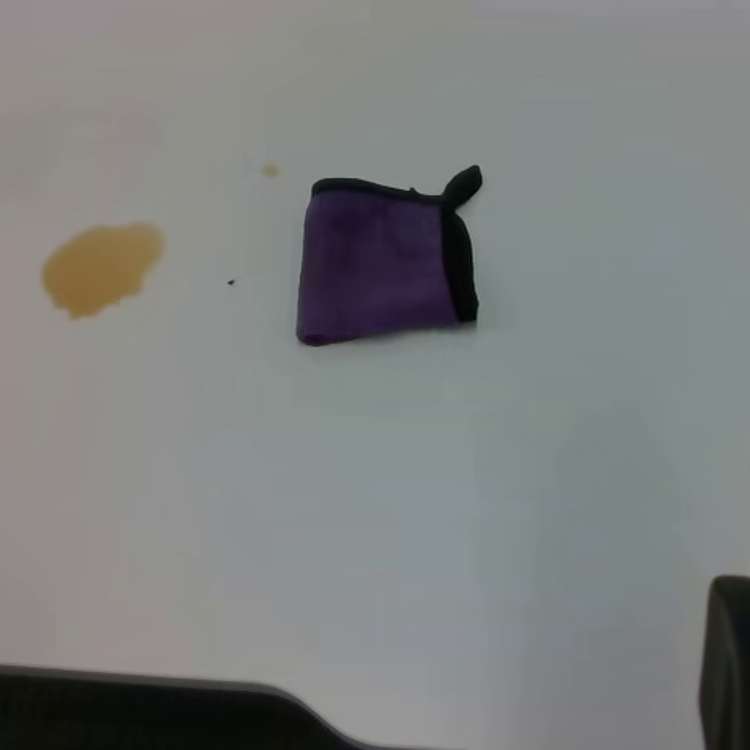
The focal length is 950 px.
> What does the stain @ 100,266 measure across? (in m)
About 0.08 m across.
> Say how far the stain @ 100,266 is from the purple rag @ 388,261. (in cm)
They're about 18 cm apart.
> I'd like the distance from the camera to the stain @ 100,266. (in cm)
Depth: 59 cm.
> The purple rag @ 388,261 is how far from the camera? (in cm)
57 cm or so.
